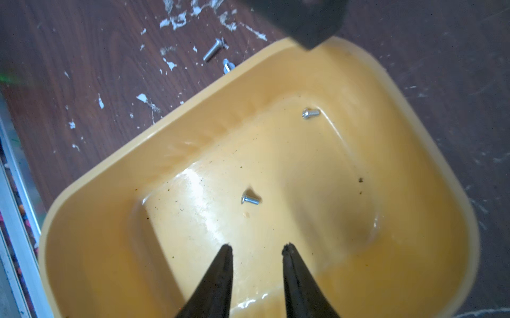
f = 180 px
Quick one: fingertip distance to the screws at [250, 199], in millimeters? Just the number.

71

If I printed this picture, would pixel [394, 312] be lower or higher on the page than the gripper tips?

lower

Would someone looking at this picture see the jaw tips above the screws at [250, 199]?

no

